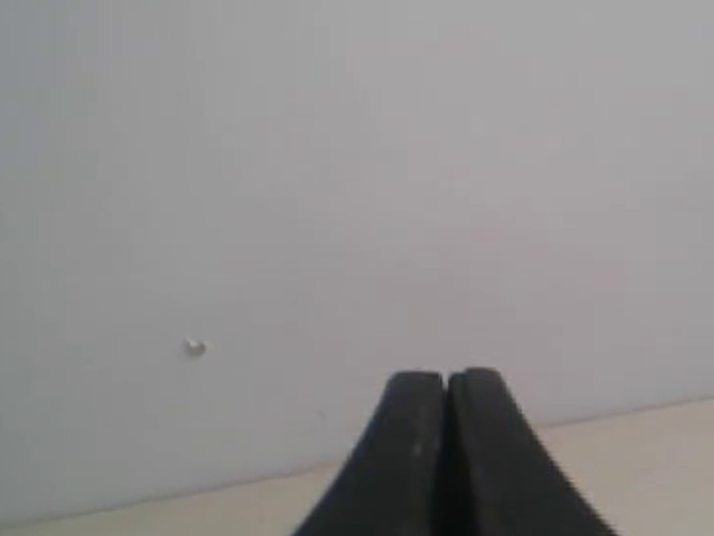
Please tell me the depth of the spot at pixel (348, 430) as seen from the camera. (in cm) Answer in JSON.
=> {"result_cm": 77.2}
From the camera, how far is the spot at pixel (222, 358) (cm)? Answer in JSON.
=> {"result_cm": 77.2}
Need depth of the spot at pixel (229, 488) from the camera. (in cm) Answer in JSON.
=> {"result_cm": 82.4}
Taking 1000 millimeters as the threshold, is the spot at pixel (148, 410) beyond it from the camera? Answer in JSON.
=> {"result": false}
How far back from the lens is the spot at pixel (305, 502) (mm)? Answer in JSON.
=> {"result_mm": 754}
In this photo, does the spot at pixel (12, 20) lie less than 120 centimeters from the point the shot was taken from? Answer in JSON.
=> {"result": true}
